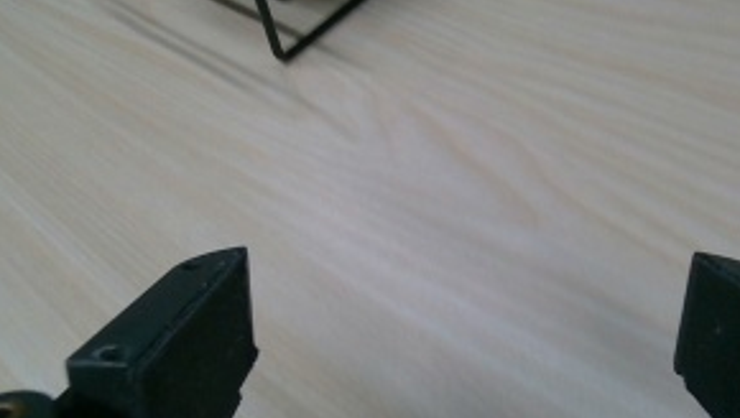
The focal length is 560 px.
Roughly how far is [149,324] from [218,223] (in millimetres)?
122

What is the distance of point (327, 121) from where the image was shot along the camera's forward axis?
21.4cm

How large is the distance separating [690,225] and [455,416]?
3.75 inches

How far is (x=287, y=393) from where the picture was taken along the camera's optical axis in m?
0.153

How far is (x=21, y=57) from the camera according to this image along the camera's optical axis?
0.263 meters

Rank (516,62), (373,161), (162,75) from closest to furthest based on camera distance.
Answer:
(373,161), (516,62), (162,75)

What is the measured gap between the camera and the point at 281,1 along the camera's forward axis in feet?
0.863

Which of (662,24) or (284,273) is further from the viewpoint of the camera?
(662,24)

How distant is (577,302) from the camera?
0.157 metres

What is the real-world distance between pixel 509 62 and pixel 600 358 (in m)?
0.124

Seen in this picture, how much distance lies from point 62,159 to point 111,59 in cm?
5.7

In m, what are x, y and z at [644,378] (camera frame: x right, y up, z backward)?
(0.074, -0.046, -0.141)

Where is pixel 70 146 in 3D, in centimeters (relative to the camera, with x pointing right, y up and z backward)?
(-11.6, 2.4, -22.4)

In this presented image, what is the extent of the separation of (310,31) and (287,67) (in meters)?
0.021

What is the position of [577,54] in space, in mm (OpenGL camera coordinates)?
(83, 61, -217)

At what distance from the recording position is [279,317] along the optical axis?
16.7 cm

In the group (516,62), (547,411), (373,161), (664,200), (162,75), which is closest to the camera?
(547,411)

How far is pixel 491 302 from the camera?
0.527 ft

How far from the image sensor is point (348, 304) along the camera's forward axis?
0.547ft

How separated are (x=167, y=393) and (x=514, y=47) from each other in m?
0.198

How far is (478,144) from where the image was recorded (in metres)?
0.197

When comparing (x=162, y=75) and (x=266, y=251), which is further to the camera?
(x=162, y=75)

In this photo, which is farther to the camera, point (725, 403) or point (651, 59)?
point (651, 59)
